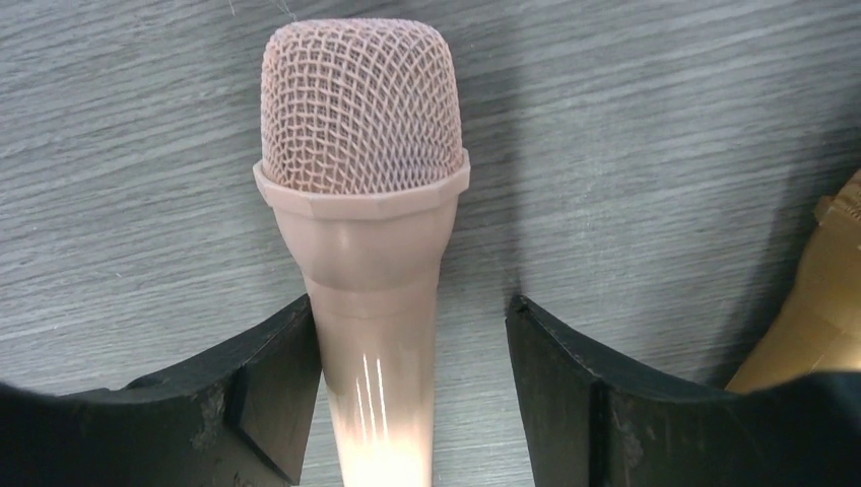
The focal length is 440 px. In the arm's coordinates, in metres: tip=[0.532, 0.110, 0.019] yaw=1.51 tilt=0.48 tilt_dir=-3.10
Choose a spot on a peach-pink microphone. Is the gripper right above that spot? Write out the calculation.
Peach-pink microphone: at (362, 167)
Going straight down, the gripper lands at: (416, 302)
Offset right in the image ~ -0.007 m
Offset up in the image ~ 0.055 m
Image right, in the arm's axes = (cos(yaw), sin(yaw)) = (cos(1.51), sin(1.51)) = (0.061, 0.998)
Image up, in the arm's axes = (-sin(yaw), cos(yaw)) = (-0.998, 0.061)
Move = offset right * image right + offset up * image up = -0.007 * (0.061, 0.998) + 0.055 * (-0.998, 0.061) = (-0.055, -0.004) m
New position = tip + move = (0.532, 0.110) + (-0.055, -0.004) = (0.477, 0.106) m
Length of the move = sqrt((-0.055)**2 + (-0.004)**2) = 0.055 m
Lined up (within 0.02 m)? 0.055 >= 0.02, so no
